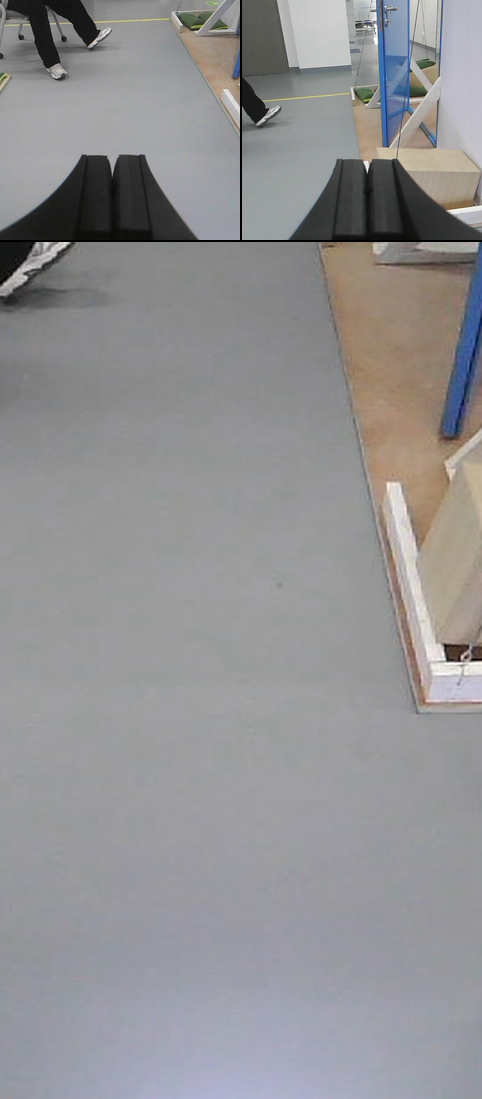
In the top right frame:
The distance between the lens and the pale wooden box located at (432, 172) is 1.19 m.
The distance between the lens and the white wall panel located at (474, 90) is 1.21 m.
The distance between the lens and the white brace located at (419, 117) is 1.71 m.
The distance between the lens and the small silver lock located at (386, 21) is 1.63 m.
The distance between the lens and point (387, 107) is 1.79 m.
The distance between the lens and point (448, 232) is 0.07 m.
